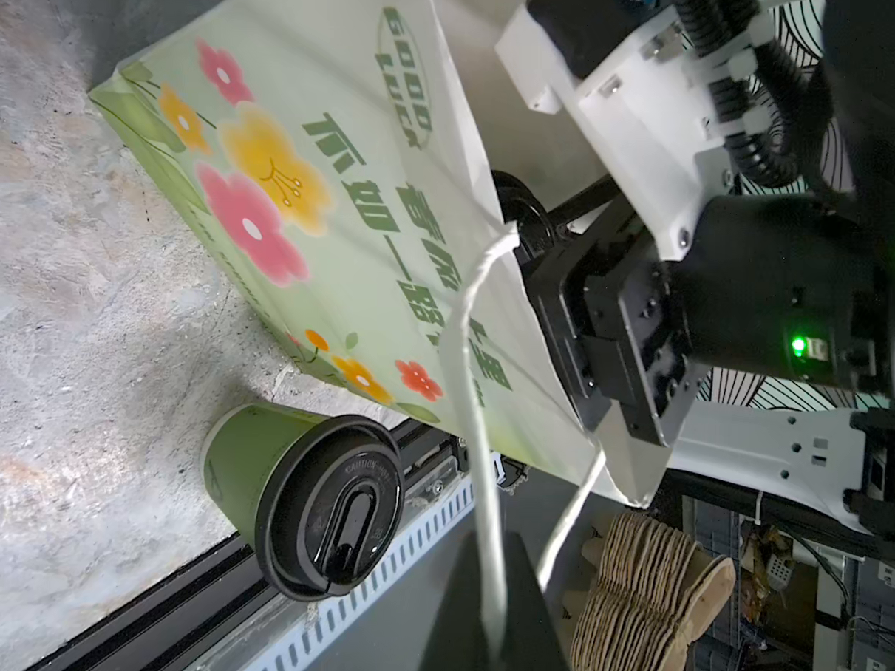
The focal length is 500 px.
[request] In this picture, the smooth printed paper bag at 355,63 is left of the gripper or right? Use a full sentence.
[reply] To bring the tool in line with the smooth printed paper bag at 355,63, nudge it left.
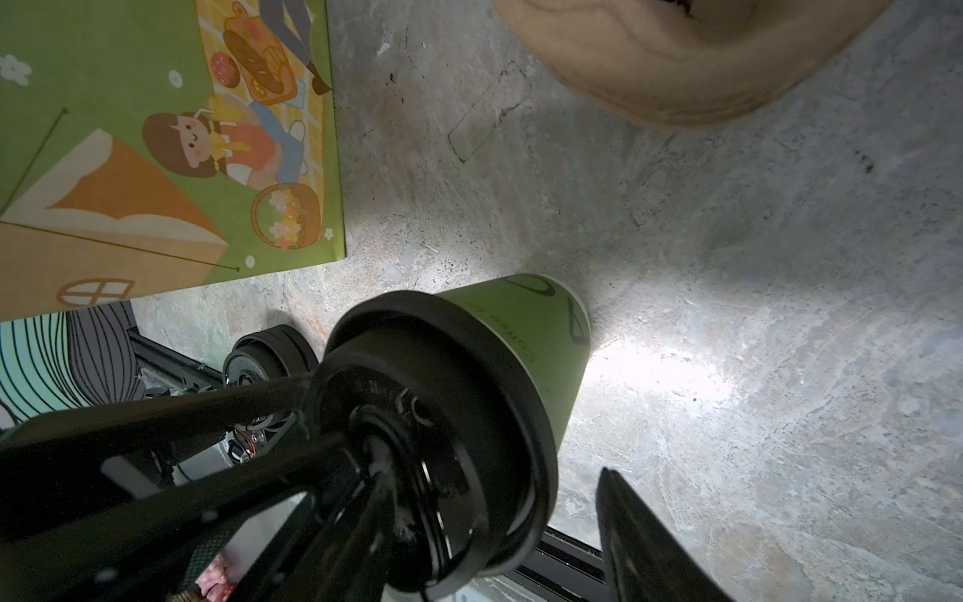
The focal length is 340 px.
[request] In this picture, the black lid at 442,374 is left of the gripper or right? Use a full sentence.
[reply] To bring the tool in line with the black lid at 442,374, nudge it left.
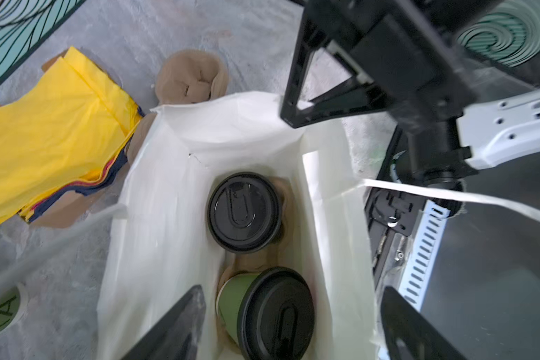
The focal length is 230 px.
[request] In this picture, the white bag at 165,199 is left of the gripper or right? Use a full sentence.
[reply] To bring the tool in line with the white bag at 165,199, nudge it left.
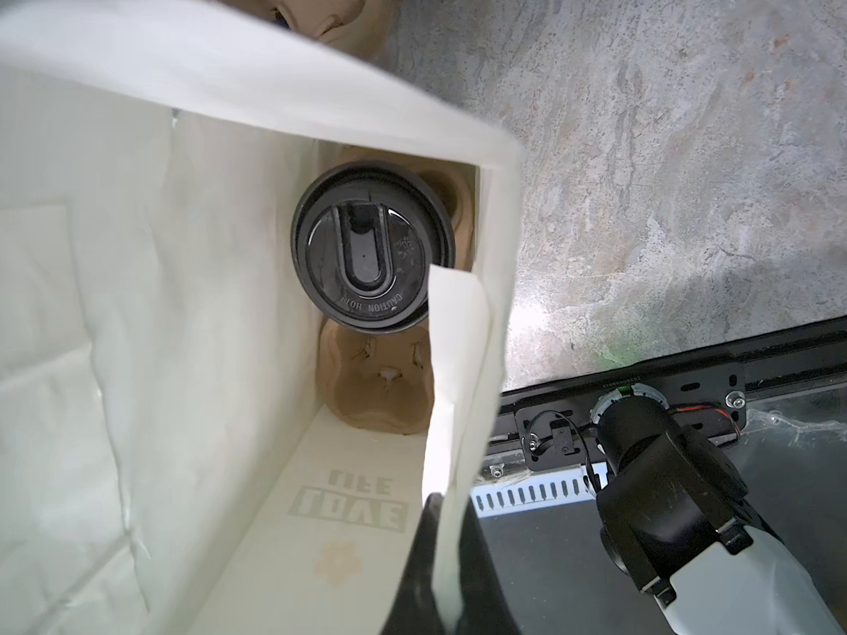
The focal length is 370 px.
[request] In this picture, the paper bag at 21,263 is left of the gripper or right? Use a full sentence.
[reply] To bring the tool in line with the paper bag at 21,263, nudge it left.
